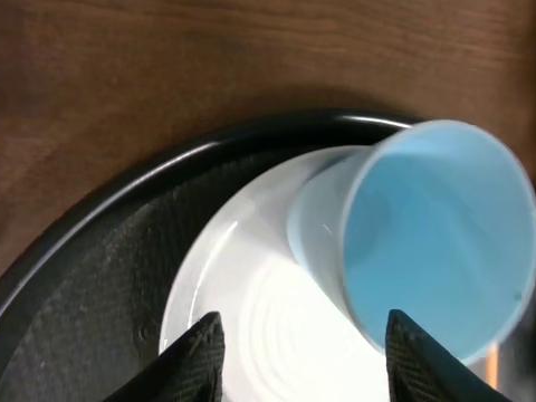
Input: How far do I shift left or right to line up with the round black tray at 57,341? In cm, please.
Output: left: 10.8 cm
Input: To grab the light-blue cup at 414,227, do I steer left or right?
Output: right
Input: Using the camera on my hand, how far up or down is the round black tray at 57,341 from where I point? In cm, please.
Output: down: 5.1 cm
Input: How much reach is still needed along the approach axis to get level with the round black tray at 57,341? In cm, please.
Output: roughly 4.2 cm
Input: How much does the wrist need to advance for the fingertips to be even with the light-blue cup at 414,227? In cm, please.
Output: roughly 7.6 cm
